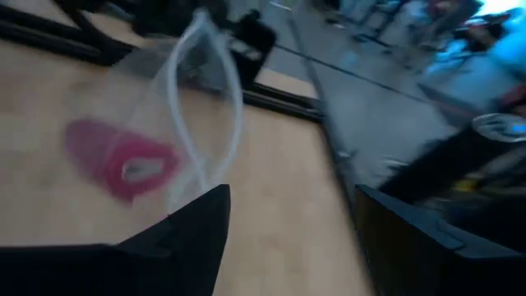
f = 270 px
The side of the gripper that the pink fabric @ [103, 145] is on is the left.
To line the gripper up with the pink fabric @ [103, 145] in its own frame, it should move 27.0 centimetres to the left and 8.7 centimetres down.
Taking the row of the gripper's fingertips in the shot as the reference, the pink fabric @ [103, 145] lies above it.
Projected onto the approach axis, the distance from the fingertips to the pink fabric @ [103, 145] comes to 30.1 centimetres.
